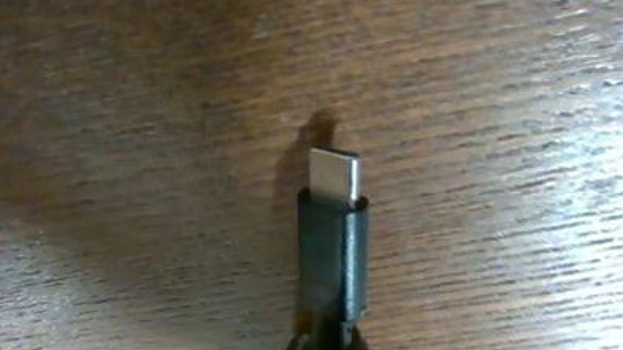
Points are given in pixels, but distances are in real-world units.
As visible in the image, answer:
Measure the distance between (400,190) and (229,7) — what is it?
37 mm

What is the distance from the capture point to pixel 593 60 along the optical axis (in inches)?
2.67

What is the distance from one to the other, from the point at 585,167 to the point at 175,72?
0.204 ft

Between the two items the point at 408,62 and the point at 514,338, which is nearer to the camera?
the point at 408,62

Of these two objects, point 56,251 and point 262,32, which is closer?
point 262,32

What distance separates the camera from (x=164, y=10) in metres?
0.068

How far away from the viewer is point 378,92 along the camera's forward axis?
0.073m

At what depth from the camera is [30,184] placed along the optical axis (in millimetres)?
84

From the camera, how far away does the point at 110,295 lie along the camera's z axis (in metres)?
0.096

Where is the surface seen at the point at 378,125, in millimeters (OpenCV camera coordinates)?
(10, -7, 75)

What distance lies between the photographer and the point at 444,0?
2.60 inches

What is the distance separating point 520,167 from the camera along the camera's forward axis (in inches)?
3.04

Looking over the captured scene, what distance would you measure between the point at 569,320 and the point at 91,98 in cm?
8.9

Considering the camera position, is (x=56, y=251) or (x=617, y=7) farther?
(x=56, y=251)

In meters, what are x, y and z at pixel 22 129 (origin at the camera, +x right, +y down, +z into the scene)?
(-0.044, -0.007, 0.080)

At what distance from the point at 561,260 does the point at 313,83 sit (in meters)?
0.052

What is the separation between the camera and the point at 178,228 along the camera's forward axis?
0.087 m

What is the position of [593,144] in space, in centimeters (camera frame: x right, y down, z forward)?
(4.2, -0.4, 7.4)

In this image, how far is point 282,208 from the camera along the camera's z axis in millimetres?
83

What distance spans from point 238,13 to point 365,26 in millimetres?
17
